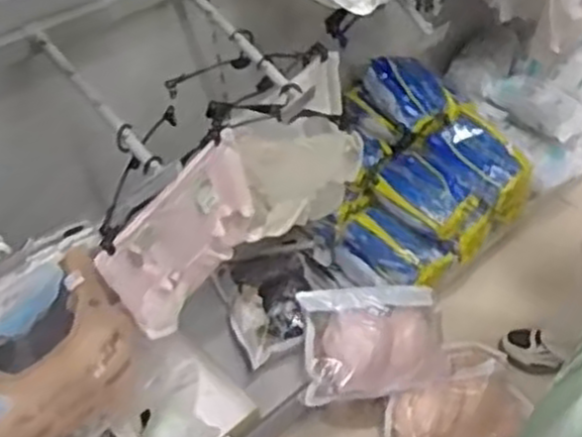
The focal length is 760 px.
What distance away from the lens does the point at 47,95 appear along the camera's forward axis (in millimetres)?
1428

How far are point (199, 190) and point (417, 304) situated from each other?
0.60 metres

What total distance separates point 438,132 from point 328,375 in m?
0.66

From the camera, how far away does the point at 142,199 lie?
1.25 m

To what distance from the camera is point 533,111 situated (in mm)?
2009

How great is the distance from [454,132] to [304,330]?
616 mm

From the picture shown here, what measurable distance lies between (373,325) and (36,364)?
69.4 centimetres

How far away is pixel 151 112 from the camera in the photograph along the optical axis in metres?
1.51

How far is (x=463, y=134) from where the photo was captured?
1.84 m

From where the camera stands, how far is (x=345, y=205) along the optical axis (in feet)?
6.16

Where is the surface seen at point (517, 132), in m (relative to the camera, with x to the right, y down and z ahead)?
(0.617, -0.236, 2.012)

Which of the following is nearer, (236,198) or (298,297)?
(236,198)

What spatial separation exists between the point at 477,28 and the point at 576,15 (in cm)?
31.7

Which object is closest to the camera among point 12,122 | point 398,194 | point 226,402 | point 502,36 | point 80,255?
point 80,255

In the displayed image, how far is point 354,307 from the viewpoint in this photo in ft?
5.53

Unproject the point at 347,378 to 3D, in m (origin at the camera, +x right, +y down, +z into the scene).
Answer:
(0.123, 0.337, 1.632)

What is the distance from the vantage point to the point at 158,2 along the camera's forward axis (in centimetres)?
146.9

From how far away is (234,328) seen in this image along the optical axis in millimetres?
1747

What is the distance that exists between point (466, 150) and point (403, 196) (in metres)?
0.20

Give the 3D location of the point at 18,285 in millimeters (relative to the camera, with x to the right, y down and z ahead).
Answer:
(-379, 94, 1184)

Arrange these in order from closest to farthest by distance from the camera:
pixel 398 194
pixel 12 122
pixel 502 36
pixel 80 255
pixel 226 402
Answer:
pixel 80 255
pixel 12 122
pixel 226 402
pixel 398 194
pixel 502 36

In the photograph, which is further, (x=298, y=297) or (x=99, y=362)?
(x=298, y=297)

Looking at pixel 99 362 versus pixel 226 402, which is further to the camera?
pixel 226 402
